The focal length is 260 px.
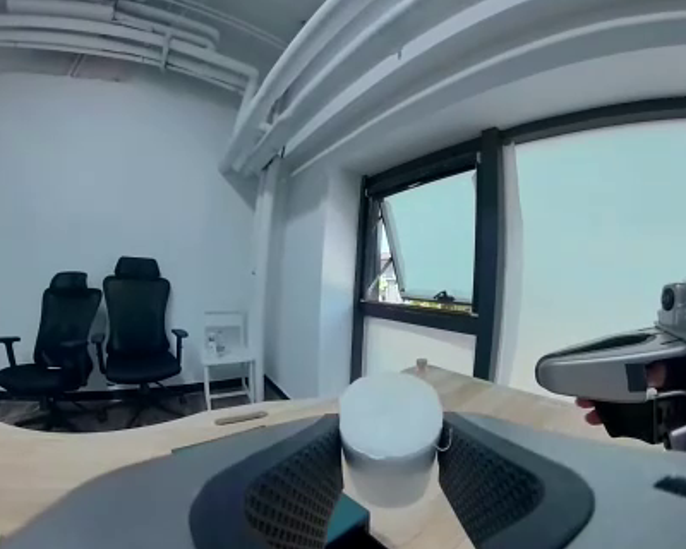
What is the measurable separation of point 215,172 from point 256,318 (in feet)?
4.56

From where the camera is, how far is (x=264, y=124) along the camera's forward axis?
2.00 meters

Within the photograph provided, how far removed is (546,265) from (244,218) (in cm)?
244.8

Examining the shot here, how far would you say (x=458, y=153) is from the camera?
1190 mm

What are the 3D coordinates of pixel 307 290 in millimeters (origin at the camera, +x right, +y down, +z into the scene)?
(-244, 111, 1805)

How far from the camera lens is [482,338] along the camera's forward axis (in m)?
0.98

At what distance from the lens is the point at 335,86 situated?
45.05 inches

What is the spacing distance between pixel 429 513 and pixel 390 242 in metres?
1.70

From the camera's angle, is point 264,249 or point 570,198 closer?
point 570,198

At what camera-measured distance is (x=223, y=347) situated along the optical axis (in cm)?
202.3

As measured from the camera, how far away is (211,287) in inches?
90.56

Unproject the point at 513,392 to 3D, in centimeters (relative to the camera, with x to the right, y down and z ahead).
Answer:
(50.0, 35.5, 62.0)

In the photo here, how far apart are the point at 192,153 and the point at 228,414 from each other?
2404 mm

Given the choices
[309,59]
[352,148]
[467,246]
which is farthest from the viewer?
[352,148]

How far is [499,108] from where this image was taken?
2.795 ft

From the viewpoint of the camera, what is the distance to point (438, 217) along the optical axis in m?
1.48

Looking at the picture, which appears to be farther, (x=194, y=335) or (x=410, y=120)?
(x=194, y=335)

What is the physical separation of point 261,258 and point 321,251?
2.146ft

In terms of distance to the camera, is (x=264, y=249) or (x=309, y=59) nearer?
(x=309, y=59)

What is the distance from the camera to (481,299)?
100.3 cm

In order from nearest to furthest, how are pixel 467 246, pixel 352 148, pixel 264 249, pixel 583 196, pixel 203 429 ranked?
1. pixel 203 429
2. pixel 583 196
3. pixel 467 246
4. pixel 352 148
5. pixel 264 249

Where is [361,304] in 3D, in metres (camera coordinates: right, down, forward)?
(0.119, 0.204, 1.750)

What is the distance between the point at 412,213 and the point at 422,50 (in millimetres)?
961
